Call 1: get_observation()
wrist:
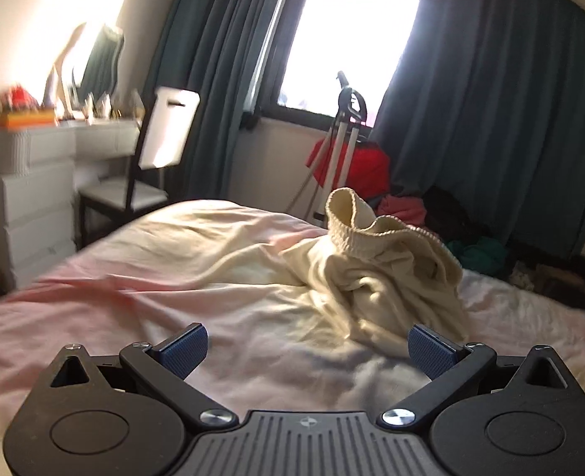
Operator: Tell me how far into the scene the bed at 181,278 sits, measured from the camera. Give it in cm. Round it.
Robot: roughly 45cm
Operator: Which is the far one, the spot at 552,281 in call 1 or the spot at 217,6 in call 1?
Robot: the spot at 217,6 in call 1
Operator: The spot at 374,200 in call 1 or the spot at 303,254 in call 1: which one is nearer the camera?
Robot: the spot at 303,254 in call 1
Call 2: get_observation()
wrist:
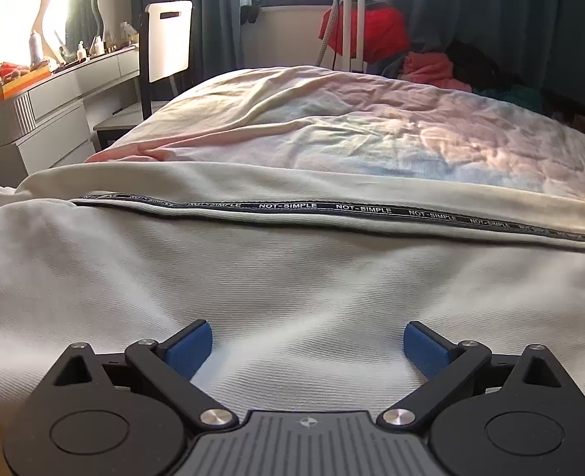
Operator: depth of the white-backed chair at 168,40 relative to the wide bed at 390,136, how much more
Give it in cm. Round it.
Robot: roughly 67cm
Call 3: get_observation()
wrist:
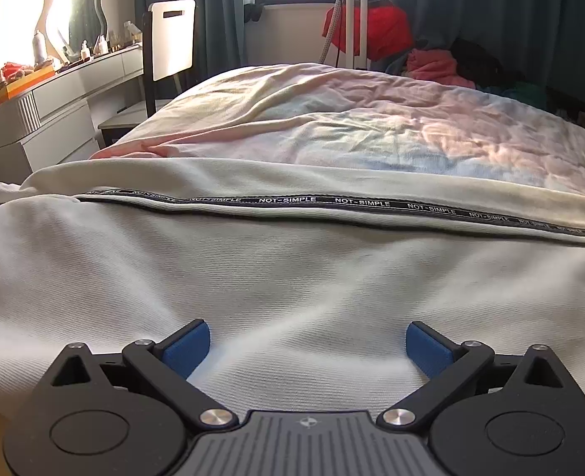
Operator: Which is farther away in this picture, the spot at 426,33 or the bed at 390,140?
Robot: the spot at 426,33
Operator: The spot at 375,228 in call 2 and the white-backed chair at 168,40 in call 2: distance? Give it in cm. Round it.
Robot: roughly 139cm
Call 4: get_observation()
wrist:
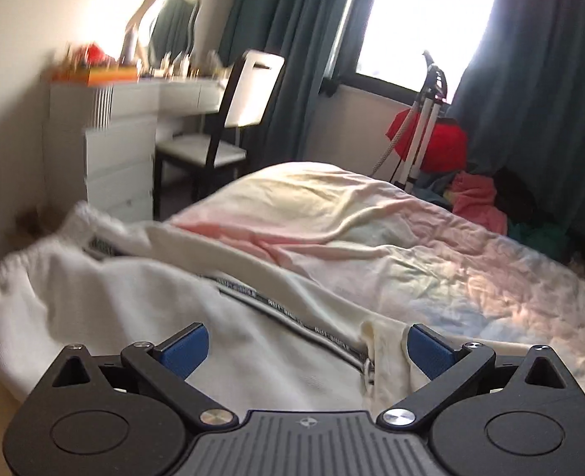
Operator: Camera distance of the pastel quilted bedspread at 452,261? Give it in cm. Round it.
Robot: roughly 58cm
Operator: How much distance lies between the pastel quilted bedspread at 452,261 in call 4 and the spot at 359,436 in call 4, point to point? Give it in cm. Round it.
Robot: roughly 62cm
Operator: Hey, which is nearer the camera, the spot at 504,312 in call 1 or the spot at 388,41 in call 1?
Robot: the spot at 504,312 in call 1
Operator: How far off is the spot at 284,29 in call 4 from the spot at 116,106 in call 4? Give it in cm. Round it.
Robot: roughly 127cm
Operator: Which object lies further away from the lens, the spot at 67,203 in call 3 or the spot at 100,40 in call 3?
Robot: the spot at 100,40 in call 3
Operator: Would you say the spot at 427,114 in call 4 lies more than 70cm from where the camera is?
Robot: yes
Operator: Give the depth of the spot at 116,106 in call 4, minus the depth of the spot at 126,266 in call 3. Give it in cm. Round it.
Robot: 75cm
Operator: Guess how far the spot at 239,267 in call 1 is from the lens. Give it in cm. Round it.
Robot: roughly 53cm
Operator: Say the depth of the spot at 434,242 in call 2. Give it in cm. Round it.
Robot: roughly 21cm
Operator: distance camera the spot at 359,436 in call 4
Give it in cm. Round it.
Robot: roughly 5cm
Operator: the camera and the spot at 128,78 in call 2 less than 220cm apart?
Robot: yes
